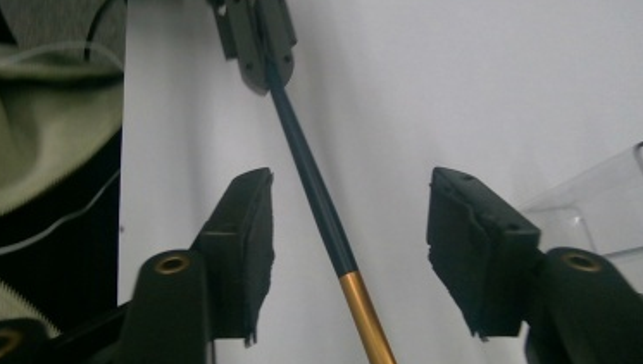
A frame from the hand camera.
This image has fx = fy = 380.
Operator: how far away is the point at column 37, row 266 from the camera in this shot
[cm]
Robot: 22.9 cm or so.
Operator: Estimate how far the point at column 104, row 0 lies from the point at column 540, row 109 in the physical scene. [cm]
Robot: 133.9 cm
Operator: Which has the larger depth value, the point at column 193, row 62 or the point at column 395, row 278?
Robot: The more distant is the point at column 193, row 62.
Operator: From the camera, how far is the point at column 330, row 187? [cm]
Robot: Its depth is about 24.7 cm.
